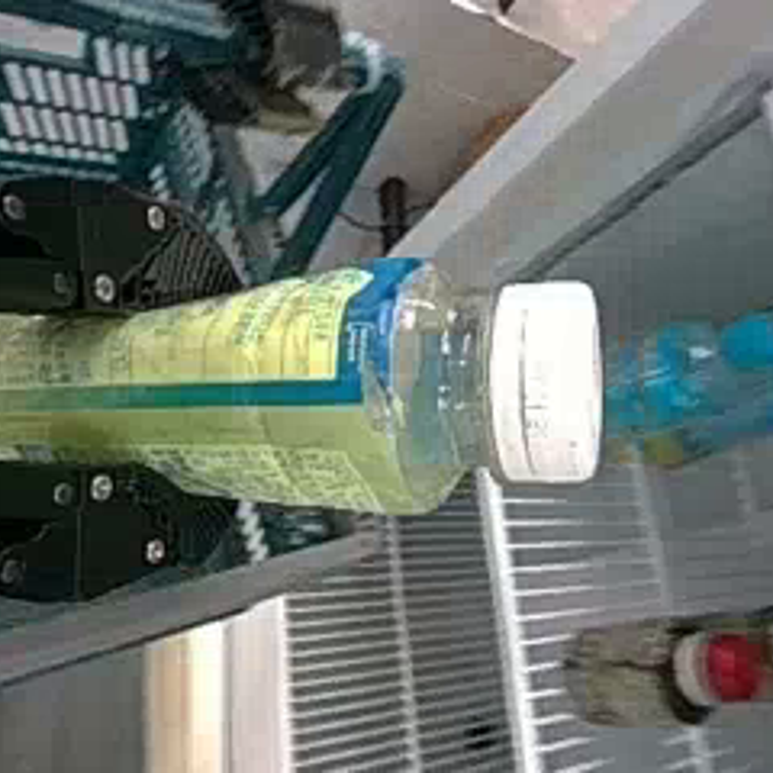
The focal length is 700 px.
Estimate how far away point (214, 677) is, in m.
0.892
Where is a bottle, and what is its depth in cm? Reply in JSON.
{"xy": [320, 391], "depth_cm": 12.8}
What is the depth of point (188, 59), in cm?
21.8
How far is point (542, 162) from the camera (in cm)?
44.6
